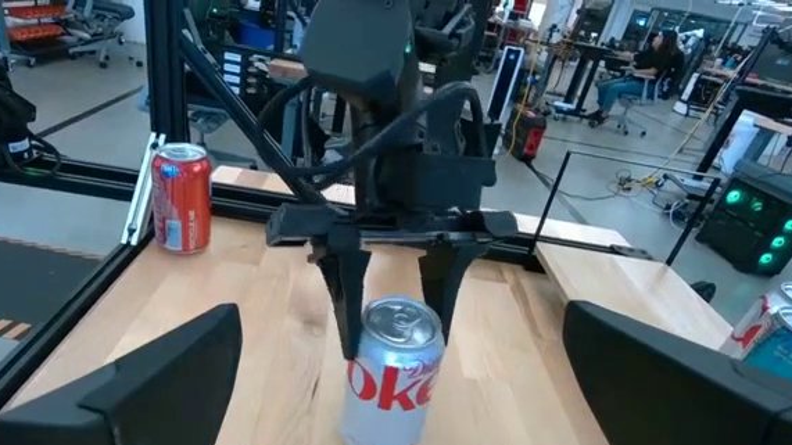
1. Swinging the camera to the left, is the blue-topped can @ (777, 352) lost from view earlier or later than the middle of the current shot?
earlier
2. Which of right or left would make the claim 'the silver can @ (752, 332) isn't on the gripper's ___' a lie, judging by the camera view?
right
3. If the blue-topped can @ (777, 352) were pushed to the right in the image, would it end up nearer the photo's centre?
no
